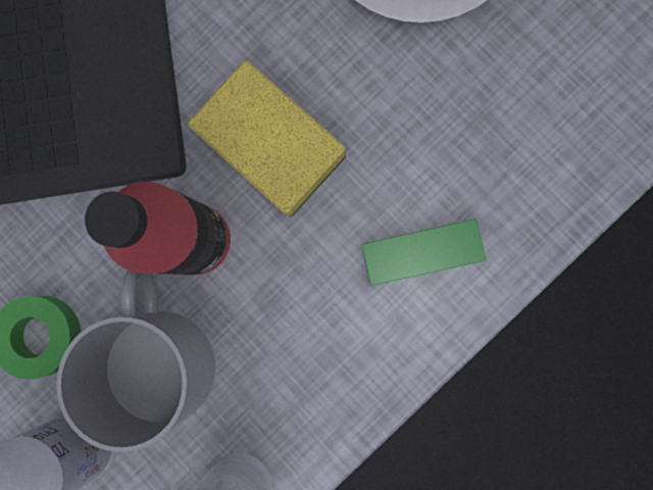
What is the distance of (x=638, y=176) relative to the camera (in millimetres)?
468

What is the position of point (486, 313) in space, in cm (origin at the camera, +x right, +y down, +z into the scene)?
(12.3, 5.3, 47.0)

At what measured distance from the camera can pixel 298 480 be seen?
471 mm

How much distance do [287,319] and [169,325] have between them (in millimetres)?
93

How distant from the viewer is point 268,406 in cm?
47.6

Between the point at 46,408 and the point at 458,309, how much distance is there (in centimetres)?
33.7

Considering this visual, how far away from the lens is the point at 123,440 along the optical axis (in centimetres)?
42.1

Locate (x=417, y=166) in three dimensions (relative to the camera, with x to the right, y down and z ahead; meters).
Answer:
(0.072, -0.062, 0.480)

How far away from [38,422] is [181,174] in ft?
0.75

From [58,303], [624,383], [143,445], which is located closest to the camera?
[143,445]

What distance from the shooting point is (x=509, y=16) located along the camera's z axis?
482 mm

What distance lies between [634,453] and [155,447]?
1.24 m

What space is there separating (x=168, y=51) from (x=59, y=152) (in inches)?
4.69

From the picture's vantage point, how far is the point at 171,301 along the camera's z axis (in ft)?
1.59

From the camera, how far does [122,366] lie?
0.48 meters

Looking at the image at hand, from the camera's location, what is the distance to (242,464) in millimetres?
448

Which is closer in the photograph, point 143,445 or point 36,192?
point 143,445

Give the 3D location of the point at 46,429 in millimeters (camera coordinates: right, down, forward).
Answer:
(-192, 126, 416)

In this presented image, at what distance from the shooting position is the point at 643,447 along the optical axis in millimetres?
1356

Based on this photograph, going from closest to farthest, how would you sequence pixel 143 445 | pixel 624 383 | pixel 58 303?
pixel 143 445, pixel 58 303, pixel 624 383

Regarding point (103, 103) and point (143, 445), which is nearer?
point (143, 445)

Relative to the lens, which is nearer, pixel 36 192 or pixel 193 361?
pixel 193 361

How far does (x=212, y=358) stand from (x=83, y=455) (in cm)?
11.2
